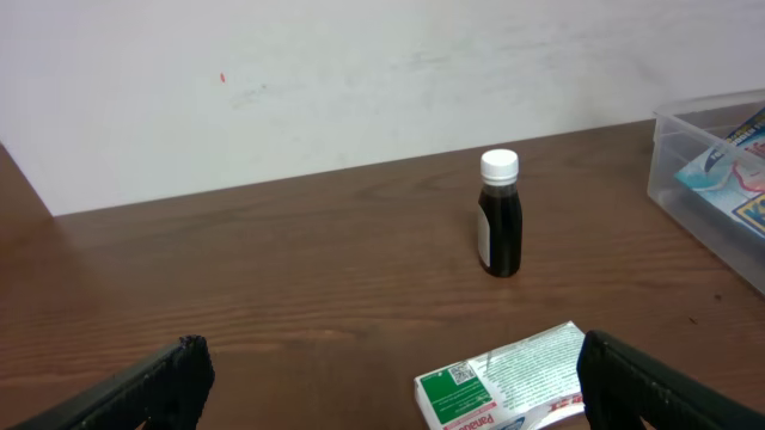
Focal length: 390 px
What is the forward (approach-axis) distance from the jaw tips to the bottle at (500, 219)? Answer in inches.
Depth-wise, along the approach, the bottle at (500, 219) lies in front of the fingers by 8.8 in.

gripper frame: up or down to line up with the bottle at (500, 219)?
For pointing at the bottle at (500, 219), the required vertical shift in the gripper's frame is down.

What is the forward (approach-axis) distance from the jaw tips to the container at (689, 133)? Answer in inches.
Depth-wise, along the approach, the container at (689, 133) lies in front of the fingers by 10.4 in.

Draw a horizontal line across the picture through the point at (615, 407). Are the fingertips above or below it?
The fingertips appear above the point at (615, 407) in the picture.

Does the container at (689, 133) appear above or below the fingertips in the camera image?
The container at (689, 133) appears above the fingertips in the camera image.

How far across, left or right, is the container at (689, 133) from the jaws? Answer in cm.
The lateral move that lines the hand up with the container at (689, 133) is 26.7 cm to the right.

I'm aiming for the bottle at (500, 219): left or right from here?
From the hand's current position, the bottle at (500, 219) is to the right.

